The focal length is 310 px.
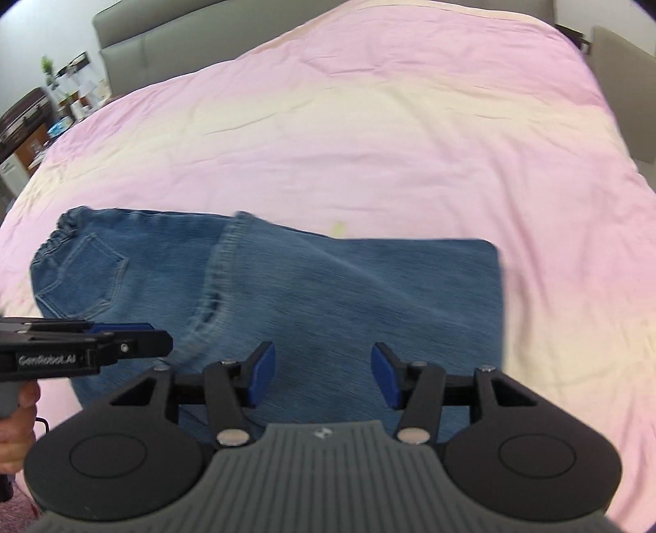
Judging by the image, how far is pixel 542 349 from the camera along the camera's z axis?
0.21m

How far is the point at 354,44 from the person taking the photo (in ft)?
1.87

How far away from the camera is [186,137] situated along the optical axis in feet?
1.64

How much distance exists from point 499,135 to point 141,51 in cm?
130.4

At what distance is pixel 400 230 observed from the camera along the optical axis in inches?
12.21

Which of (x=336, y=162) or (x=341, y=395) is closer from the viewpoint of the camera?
(x=341, y=395)

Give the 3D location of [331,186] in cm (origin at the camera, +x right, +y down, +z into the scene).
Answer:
(0.6, -10.8, 36.0)

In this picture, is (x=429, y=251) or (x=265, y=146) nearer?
(x=429, y=251)

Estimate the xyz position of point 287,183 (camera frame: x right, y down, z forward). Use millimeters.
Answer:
(-49, -117, 374)

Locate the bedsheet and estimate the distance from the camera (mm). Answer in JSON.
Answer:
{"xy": [369, 123], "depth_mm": 422}

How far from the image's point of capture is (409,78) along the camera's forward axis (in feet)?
1.60

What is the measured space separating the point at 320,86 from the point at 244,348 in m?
0.53

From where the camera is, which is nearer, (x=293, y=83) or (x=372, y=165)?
(x=372, y=165)

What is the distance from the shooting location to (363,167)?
1.217ft

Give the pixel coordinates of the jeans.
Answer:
(328, 279)

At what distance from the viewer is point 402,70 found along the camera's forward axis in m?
0.51

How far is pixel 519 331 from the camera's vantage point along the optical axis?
0.748 ft

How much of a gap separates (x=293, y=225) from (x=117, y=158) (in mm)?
510

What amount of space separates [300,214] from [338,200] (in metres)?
0.05
